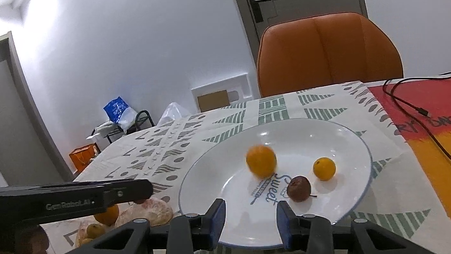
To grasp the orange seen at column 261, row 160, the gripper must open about 34 mm.
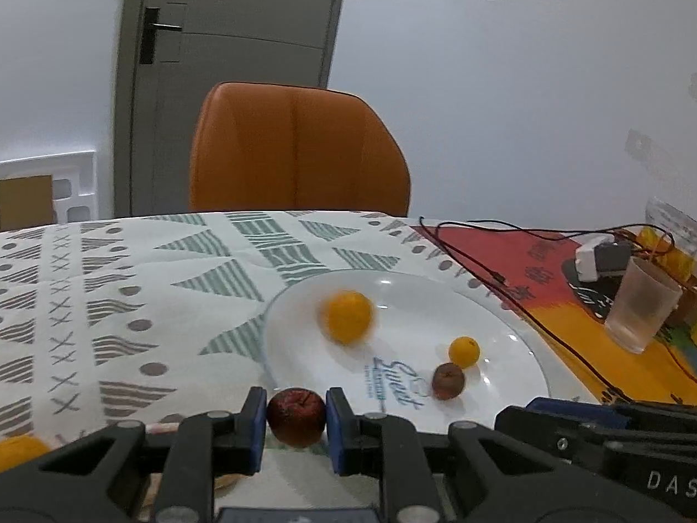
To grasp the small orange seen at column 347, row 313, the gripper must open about 38 mm.
